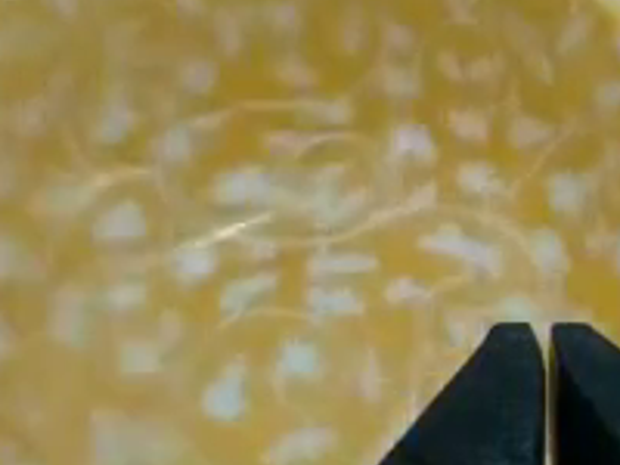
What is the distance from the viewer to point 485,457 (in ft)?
0.24

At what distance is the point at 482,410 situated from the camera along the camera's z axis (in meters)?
0.08

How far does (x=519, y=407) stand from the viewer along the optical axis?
0.08 m

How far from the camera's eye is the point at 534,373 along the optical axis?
0.09 m
